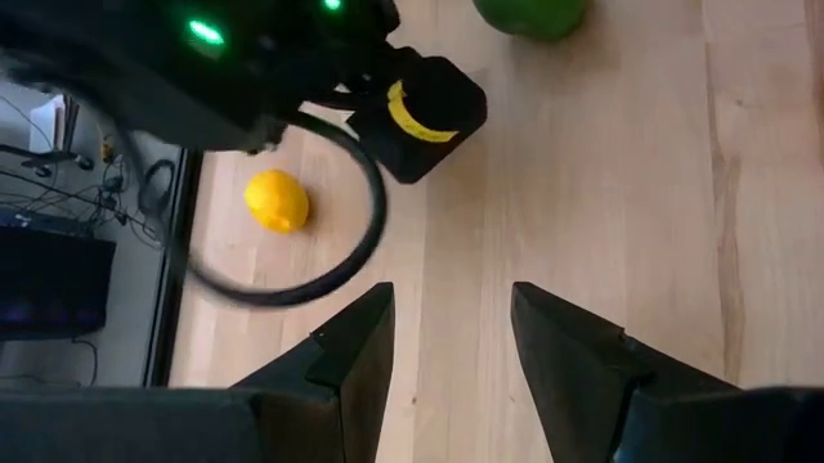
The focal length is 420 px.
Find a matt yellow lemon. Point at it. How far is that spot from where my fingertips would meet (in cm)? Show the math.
Where the fingertips would meet: at (454, 308), depth ≈ 11.0 cm
Matt yellow lemon: at (276, 197), depth ≈ 35.6 cm
Ahead = object depth - fingertip depth = 35.6 - 11.0 = 24.6 cm
Right of the fingertips ≈ -12.9 cm
Down from the fingertips ≈ -5.2 cm
Straight-line distance = √(ahead² + right² + down²) = √(24.6² + (-12.9)² + (-5.2)²) = 28.3 cm
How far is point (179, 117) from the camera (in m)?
0.151
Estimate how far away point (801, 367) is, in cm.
20.8
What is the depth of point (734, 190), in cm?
23.4
